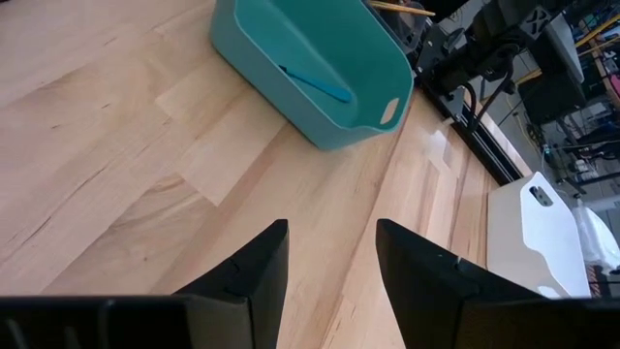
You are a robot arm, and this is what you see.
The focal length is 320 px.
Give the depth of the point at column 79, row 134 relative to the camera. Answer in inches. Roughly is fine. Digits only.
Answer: 8
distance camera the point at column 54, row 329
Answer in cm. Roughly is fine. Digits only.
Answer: 3
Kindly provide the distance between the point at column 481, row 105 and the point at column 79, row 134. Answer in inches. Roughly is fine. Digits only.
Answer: 27
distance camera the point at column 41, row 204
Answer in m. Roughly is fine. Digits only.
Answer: 0.18
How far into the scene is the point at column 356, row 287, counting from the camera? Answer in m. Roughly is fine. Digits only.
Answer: 0.31
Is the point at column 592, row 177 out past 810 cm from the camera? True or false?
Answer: False.
